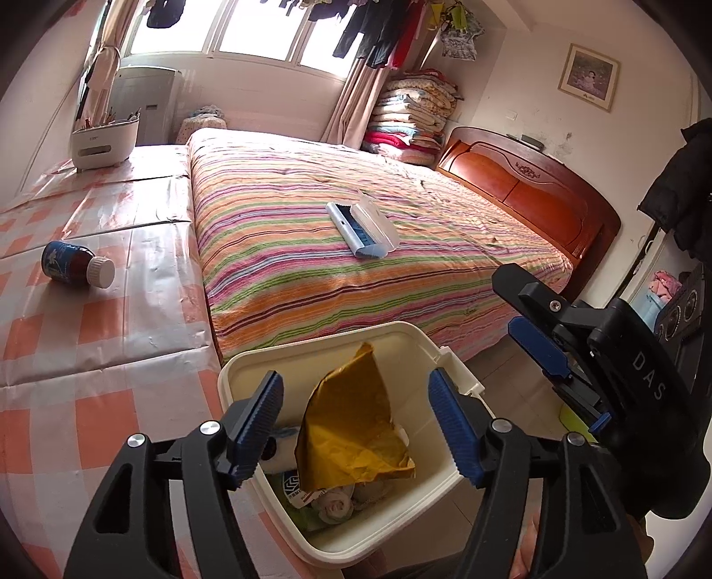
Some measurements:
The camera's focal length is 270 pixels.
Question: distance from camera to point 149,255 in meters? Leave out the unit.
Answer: 0.253

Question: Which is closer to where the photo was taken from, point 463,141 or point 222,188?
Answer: point 222,188

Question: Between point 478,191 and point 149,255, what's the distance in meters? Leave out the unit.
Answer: 2.234

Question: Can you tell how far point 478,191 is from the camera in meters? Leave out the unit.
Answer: 1.917

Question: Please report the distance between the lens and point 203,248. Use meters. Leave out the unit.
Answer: 0.359

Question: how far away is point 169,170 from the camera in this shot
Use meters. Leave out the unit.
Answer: 0.475

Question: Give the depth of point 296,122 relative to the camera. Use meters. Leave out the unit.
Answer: 2.239

